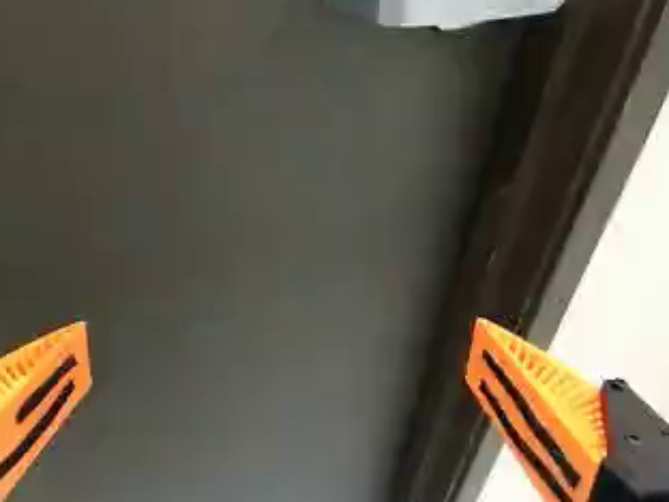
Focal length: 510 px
Find the distance between the closed door at (54, 112) and the camera. Use millimetres. Tell me briefly.
Close to 273mm.
Am I right that the spot at (378, 185) is closer to the camera than the spot at (350, 325), or not? (yes/no)
yes
Does the spot at (567, 65) fall at a range of less than 650mm from the camera? (yes/no)
yes
what depth is the spot at (108, 260) at
Use millimetres. Answer in a sentence.
I'd say 342mm.
Give me the range from the camera to the spot at (372, 209). Use millimetres. Answer in a sentence.
I'd say 426mm.
Okay, the spot at (481, 357) versus the spot at (142, 340): which one's closer to the camera? Tell me briefly.
The spot at (481, 357).
